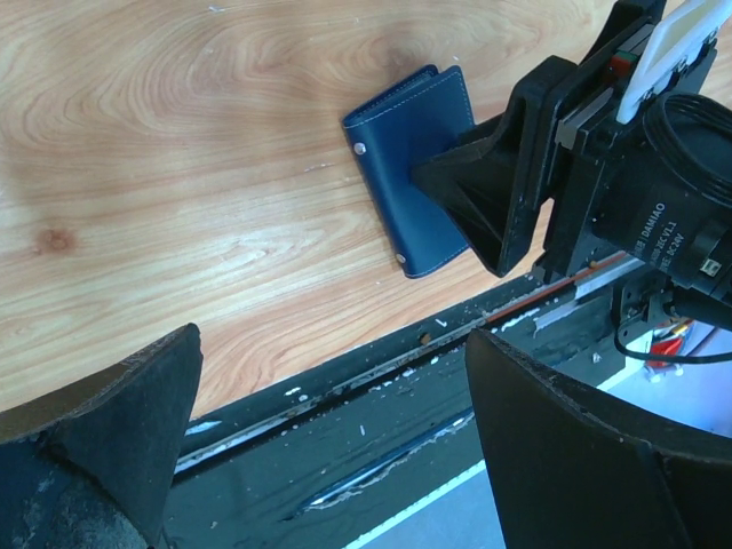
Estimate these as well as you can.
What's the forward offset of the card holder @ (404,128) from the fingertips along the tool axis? About 6.0 inches.
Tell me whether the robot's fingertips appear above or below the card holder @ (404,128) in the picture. Below.
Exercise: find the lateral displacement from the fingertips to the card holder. 1.5 inches right.
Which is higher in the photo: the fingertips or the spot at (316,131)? The spot at (316,131).
